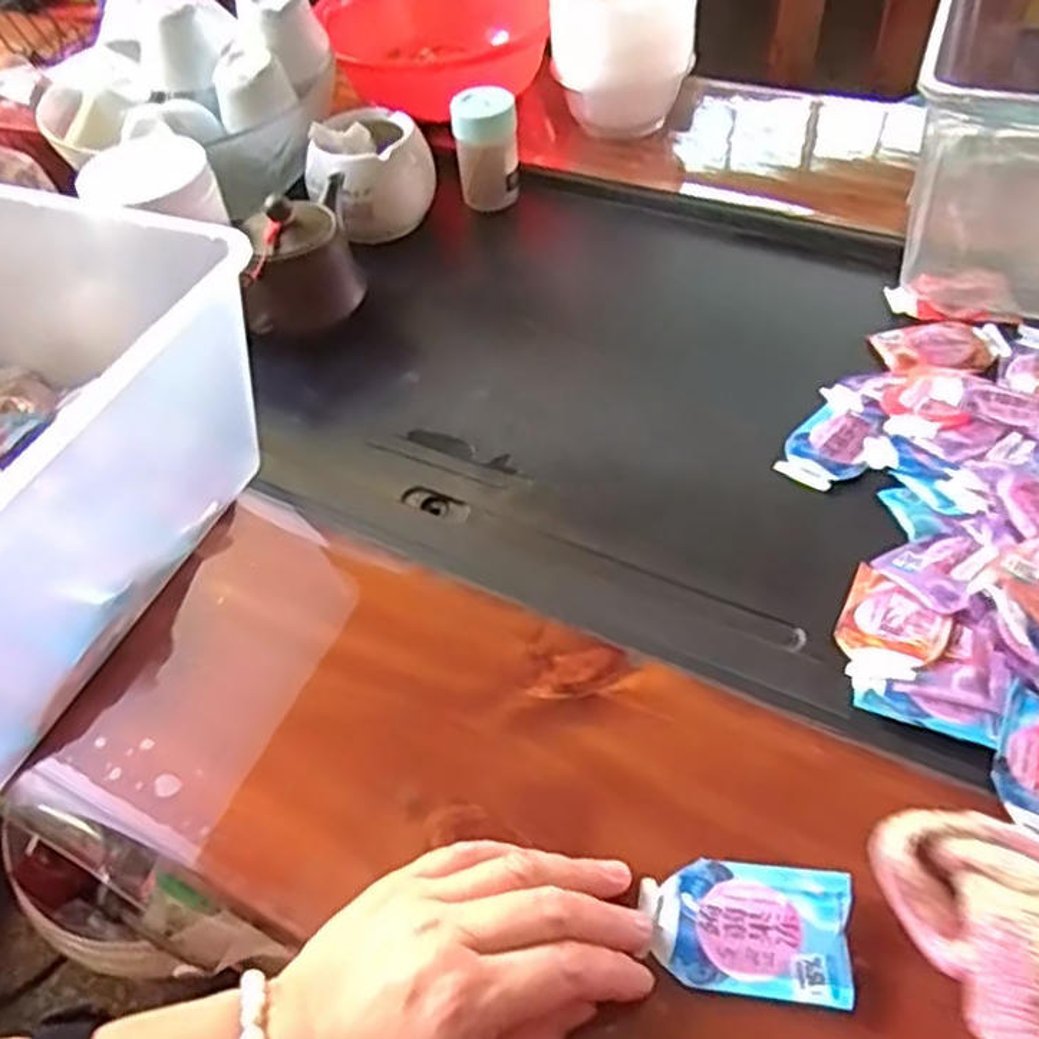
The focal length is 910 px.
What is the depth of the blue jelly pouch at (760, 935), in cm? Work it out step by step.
Endpoints: (638, 905), (848, 925)
Actual span ~ 8.1 cm
Span in the image = sqrt((848 - 638)**2 + (925 - 905)**2) = 211 px
Distance from the camera = focal length * actual span / span in the image = 910 * 8.1 / 211 = 34.9 cm
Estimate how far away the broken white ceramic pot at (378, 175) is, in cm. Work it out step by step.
Endpoints: (368, 106), (368, 245)
Actual span ~ 10.8 cm
Span in the image = 245 - 106 = 139 px
Distance from the camera = focal length * actual span / span in the image = 910 * 10.8 / 139 = 70.7 cm
